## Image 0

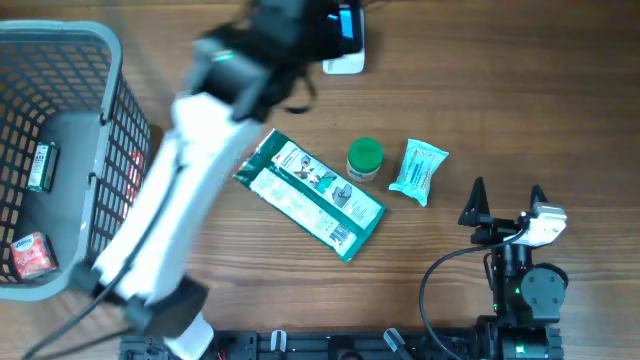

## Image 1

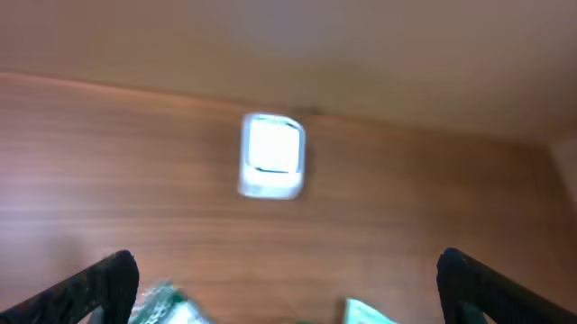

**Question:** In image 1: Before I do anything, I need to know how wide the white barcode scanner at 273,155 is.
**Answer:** 10.7 cm

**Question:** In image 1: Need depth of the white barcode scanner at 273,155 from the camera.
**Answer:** 46.6 cm

